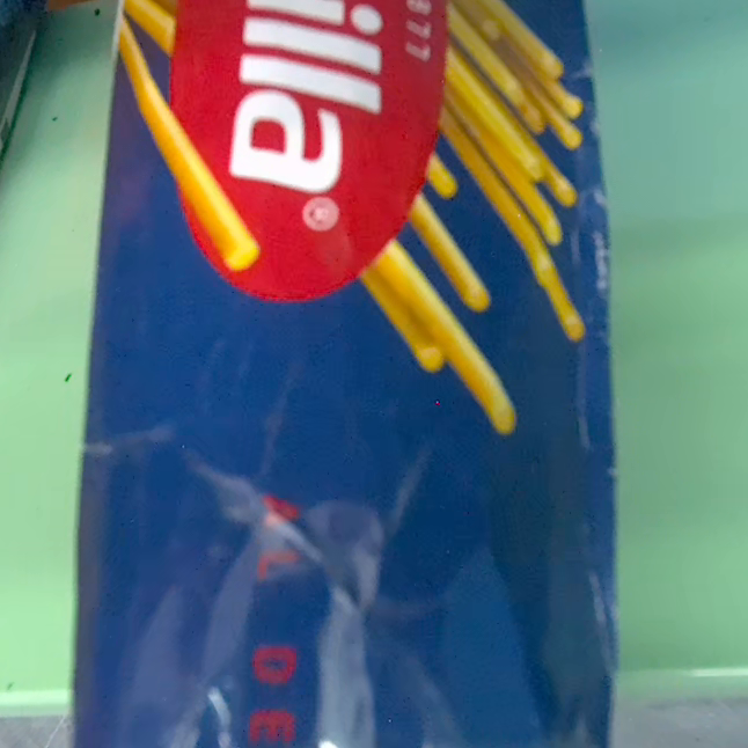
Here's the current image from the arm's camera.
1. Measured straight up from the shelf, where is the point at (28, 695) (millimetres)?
0 millimetres.
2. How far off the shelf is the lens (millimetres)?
118 millimetres.
